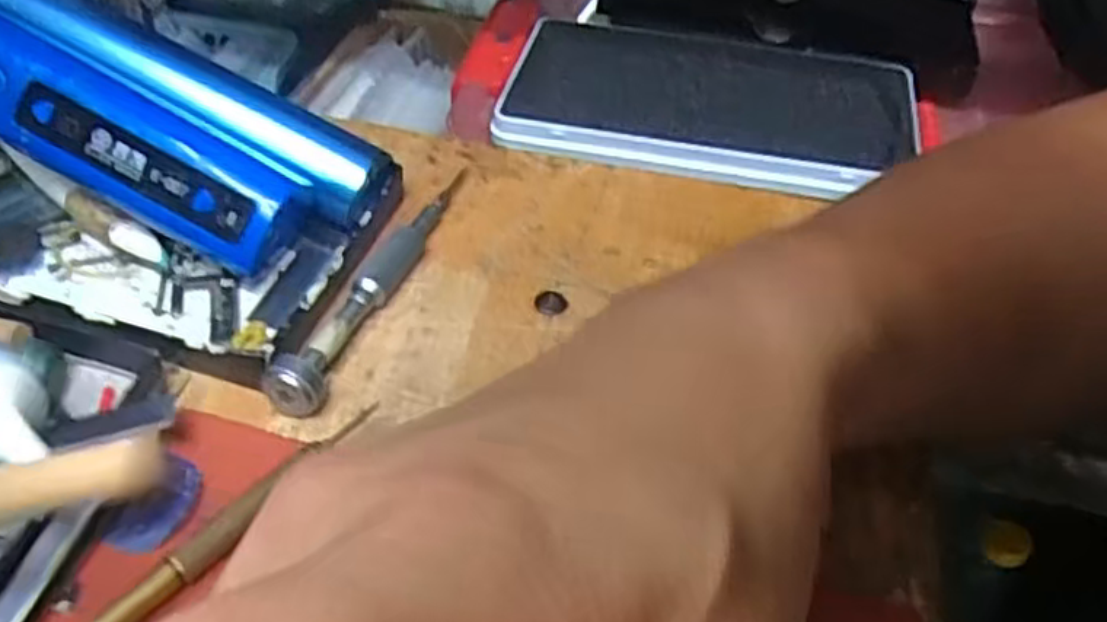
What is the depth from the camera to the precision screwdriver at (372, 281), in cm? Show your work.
Opposite edges: (461, 170), (297, 418)
Actual span across the view ≈ 9.7 cm
Apparent span = √((461 - 297)² + (418 - 170)²) = 297 px
Focal length ≈ 1000 px
Distance from the camera = focal length × actual span / apparent span = 1000 × 9.7 / 297 = 32.7 cm
